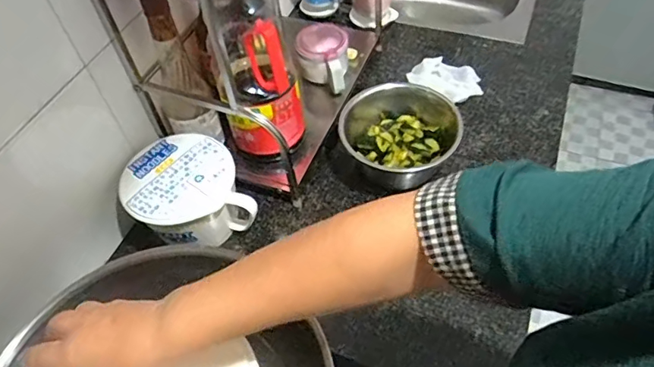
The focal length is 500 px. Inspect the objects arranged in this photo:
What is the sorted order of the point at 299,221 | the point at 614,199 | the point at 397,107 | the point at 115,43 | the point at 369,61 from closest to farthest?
the point at 614,199 → the point at 115,43 → the point at 299,221 → the point at 397,107 → the point at 369,61

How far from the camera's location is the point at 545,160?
0.805m

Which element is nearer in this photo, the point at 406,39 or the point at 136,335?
the point at 136,335

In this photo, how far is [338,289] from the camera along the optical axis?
35.0 centimetres

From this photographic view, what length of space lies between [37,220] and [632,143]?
1.950 metres

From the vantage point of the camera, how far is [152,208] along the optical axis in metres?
0.634

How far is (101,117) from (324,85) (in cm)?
37.0

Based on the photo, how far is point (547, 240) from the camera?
0.911ft

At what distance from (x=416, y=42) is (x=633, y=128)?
1.379 metres

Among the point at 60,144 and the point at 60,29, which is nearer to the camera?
the point at 60,29

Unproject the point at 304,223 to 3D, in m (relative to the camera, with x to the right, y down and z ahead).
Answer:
(-0.033, 0.058, 0.736)

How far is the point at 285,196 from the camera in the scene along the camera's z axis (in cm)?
76.6

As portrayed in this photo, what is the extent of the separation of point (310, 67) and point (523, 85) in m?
0.386

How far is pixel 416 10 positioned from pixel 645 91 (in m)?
1.223

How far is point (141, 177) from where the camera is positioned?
667mm

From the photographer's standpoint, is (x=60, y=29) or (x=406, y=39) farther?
(x=406, y=39)

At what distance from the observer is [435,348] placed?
0.617 m

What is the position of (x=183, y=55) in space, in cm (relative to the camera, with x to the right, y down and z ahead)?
(-19.1, -17.1, 67.2)

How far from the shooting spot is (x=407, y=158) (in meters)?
0.749

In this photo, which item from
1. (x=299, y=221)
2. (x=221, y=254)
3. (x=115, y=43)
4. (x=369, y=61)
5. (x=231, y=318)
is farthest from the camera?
(x=369, y=61)

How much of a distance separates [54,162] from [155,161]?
0.124 metres

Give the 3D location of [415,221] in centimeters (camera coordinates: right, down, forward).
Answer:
(5.9, 2.6, 33.4)

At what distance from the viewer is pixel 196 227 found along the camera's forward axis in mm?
648
